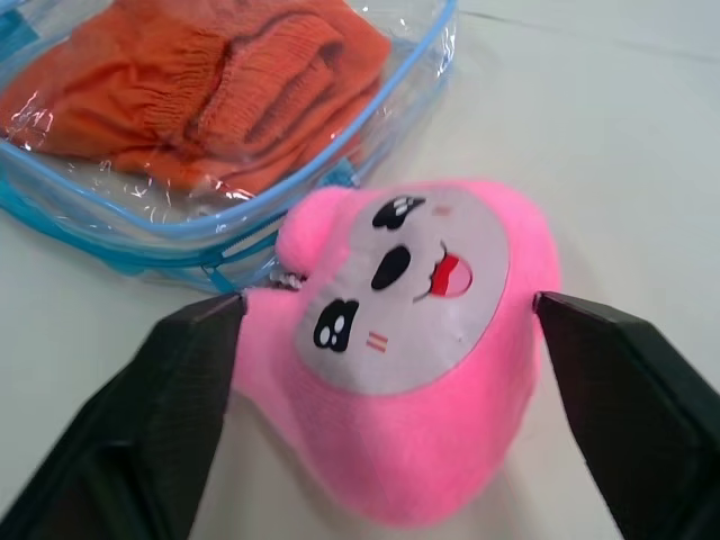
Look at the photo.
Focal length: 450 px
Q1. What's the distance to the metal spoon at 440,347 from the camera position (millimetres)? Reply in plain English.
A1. I'd need a view that shows the metal spoon, and this one doesn't.

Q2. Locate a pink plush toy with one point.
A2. 416,339

